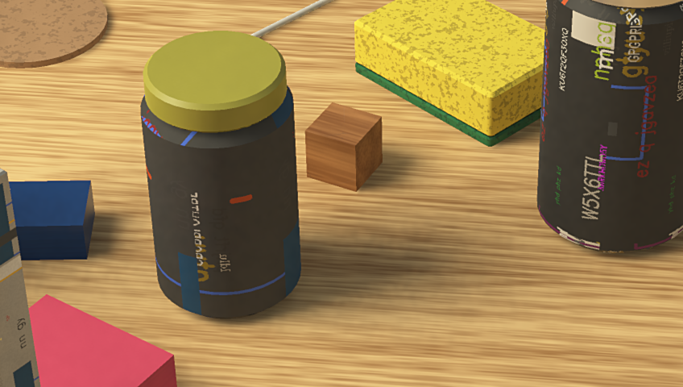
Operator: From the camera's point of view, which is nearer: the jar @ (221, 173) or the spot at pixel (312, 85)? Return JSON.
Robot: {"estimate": "jar @ (221, 173)"}
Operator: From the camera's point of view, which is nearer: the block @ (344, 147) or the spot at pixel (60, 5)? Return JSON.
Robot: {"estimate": "block @ (344, 147)"}
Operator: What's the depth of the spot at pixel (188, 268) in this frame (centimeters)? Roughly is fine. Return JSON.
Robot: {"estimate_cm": 88}
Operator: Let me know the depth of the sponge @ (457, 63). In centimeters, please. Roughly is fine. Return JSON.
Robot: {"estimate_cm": 101}
